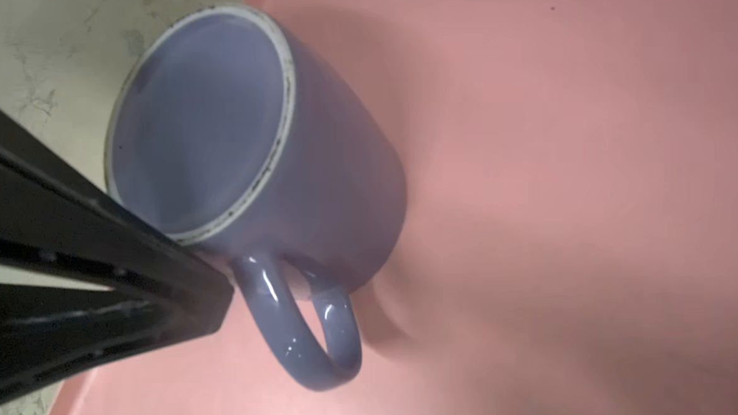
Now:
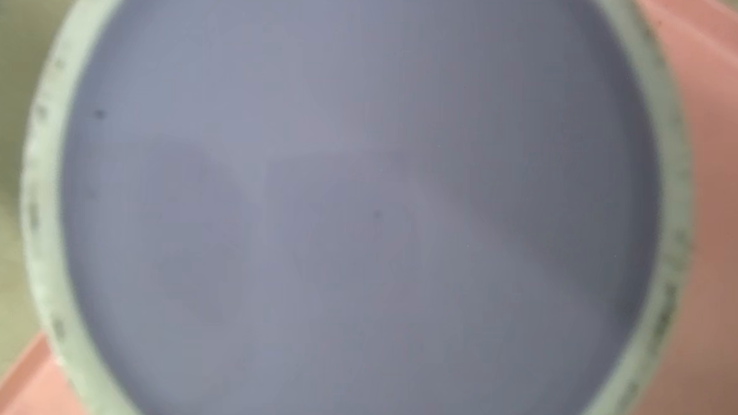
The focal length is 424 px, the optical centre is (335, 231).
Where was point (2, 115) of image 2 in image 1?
hidden
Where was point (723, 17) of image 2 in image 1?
out of view
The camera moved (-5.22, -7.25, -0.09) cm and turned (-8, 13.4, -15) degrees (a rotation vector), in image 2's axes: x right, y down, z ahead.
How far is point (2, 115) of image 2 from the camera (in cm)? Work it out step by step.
Same point in image 1: hidden, so can't triangulate
Depth ≈ 23.9 cm
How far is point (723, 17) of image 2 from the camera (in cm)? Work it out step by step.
Same point in image 1: out of view, so can't triangulate
Depth ≈ 17.6 cm
